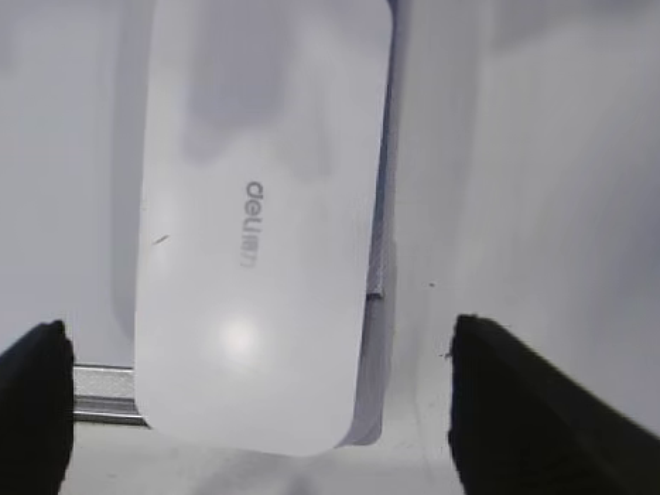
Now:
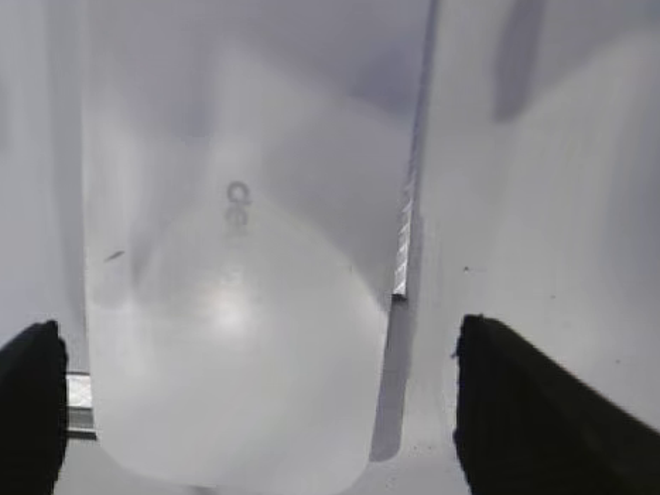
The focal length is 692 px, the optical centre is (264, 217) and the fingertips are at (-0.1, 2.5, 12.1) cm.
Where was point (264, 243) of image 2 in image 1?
[274, 234]
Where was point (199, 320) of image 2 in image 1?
[223, 294]
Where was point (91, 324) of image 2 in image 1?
[139, 300]
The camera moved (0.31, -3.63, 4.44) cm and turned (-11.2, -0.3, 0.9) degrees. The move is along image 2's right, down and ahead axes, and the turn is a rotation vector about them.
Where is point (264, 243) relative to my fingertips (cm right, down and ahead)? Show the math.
Match in image 1: (274, 234)
Lens distortion: small
Corrected for the turn = (274, 234) rotated by (11.2, 0.3, -0.9) degrees = (277, 97)
Parallax in y = 97 − 243 = -146 px
Pixels from centre = 97 − 217 = -120 px
Depth = (focal length × move down − pixels from centre × move ahead) ÷ parallax = (692 × (-3.63) − (-120) × 4.44) ÷ (-146) = (-2511.96 − (-532.8)) ÷ (-146) = -1979.16 ÷ (-146) = 13.6 cm
Right of the camera = (x − centre x) × depth ÷ focal length = (264 − 264) × 13.6 ÷ 692 = 0.0 cm
Down from the camera = (y − centre y) × depth ÷ focal length = (243 − 217) × 13.6 ÷ 692 = 0.5 cm
Offset = (right, down, depth) − fingertips = (0.0, 0.5, 13.6) − (-0.1, 2.5, 12.1) = (0.1, -2.0, 1.5) cm
Would closing now pinch that exact spot? no
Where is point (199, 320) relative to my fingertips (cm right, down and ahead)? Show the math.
Match in image 1: (223, 294)
Lens distortion: small
Corrected for the turn = (223, 294) rotated by (11.2, 0.3, -0.9) degrees = (227, 159)
Parallax in y = 159 − 320 = -161 px
Pixels from centre = 159 − 217 = -58 px
Depth = (focal length × move down − pixels from centre × move ahead) ÷ parallax = (692 × (-3.63) − (-58) × 4.44) ÷ (-161) = (-2511.96 − (-257.52)) ÷ (-161) = -2254.44 ÷ (-161) = 14.0 cm
Right of the camera = (x − centre x) × depth ÷ focal length = (199 − 264) × 14.0 ÷ 692 = -1.3 cm
Down from the camera = (y − centre y) × depth ÷ focal length = (320 − 217) × 14.0 ÷ 692 = 2.1 cm
Offset = (right, down, depth) − fingertips = (-1.3, 2.1, 14.0) − (-0.1, 2.5, 12.1) = (-1.2, -0.4, 1.9) cm
Would closing now pinch that exact spot? no
